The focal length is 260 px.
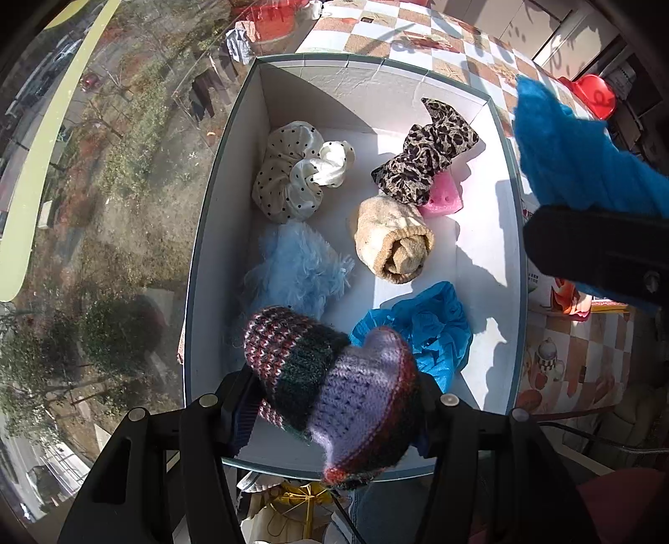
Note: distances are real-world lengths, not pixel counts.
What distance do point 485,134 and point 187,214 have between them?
1253 millimetres

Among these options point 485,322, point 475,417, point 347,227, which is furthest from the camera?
point 347,227

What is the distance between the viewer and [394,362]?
0.271 feet

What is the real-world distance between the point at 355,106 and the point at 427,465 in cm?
29.5

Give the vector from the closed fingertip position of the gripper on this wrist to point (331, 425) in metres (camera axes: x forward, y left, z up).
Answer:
(-0.053, -0.001, -0.012)

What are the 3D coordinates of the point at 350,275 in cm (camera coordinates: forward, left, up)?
(22.3, -1.9, 0.9)

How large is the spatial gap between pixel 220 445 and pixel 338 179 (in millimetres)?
178

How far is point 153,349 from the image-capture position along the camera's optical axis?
39.53 inches

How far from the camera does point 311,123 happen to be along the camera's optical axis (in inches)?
8.92

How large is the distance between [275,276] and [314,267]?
28mm

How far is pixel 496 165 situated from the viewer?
0.510 feet

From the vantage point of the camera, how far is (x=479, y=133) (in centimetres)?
17.2

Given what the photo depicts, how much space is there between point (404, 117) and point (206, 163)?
1.234 metres

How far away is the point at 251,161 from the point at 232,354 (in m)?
0.156

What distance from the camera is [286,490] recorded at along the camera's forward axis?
0.621 metres

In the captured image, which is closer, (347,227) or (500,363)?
(500,363)

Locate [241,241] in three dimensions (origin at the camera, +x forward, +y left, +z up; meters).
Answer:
(0.197, 0.070, 0.036)

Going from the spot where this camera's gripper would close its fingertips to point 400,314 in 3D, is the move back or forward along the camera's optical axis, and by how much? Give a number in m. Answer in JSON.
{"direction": "forward", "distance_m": 0.060}

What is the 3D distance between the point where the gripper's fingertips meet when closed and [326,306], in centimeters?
9.0

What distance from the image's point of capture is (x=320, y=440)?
0.079 m

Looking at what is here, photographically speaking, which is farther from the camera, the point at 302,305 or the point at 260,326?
the point at 302,305

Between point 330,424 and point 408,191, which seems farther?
point 408,191

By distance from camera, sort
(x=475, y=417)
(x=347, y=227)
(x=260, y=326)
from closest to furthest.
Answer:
(x=475, y=417)
(x=260, y=326)
(x=347, y=227)

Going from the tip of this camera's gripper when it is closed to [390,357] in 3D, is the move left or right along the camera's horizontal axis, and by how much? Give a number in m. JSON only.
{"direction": "right", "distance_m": 0.022}

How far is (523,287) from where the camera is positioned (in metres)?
0.132

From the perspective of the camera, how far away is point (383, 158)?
0.764 ft

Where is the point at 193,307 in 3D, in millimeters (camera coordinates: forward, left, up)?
(122, 70, -11)
